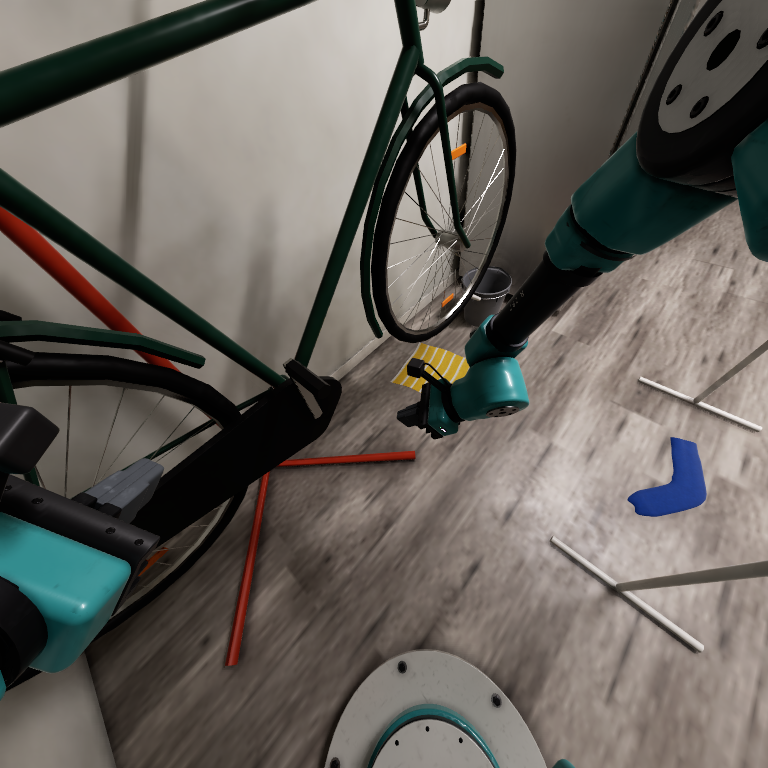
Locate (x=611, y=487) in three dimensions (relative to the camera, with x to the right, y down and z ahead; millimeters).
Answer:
(820, 373, 1075)

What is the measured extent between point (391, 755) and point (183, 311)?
1010 millimetres

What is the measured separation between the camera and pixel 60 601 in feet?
0.484

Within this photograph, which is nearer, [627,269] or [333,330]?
[333,330]

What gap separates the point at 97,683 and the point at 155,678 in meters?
0.184

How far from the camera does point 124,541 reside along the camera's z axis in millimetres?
184

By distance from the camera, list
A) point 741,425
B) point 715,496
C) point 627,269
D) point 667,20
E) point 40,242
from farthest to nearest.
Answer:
point 627,269 → point 741,425 → point 715,496 → point 667,20 → point 40,242

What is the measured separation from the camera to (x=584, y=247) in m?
0.279

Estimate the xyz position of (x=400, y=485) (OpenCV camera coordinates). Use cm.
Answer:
(6.4, 39.6, 116.4)

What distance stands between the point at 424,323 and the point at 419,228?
0.493 metres

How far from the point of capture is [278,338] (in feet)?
3.708

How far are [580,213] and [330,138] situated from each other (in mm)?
938

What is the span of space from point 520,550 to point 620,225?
1045 millimetres

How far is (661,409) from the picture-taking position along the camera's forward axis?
48.56 inches

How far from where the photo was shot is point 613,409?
1.257m

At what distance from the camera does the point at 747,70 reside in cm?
14.4

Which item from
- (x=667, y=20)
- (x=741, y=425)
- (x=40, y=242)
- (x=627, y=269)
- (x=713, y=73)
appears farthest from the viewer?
(x=627, y=269)

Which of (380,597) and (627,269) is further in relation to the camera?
(627,269)

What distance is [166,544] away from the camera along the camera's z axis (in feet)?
3.701

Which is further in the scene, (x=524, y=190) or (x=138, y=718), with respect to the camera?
(x=524, y=190)

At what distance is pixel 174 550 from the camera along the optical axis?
1.112m

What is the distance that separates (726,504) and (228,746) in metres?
1.677

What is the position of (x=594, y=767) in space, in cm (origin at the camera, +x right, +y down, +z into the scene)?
(50.0, 91.0, 70.8)
